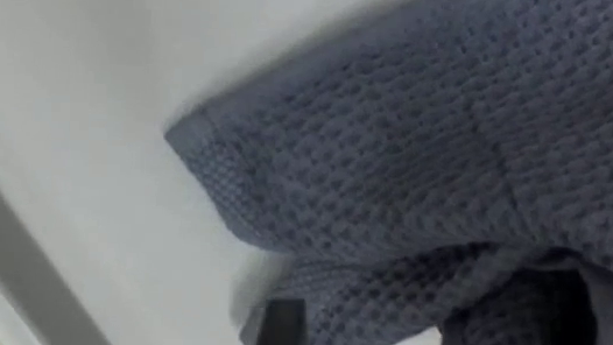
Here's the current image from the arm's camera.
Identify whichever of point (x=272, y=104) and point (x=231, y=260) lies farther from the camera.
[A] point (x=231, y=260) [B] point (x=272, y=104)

[A]

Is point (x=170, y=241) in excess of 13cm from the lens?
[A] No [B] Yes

[B]

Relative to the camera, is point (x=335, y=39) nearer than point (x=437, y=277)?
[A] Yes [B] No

[B]

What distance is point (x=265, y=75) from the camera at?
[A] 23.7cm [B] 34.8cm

[A]

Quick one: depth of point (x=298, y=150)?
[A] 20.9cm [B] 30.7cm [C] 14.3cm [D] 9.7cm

[A]

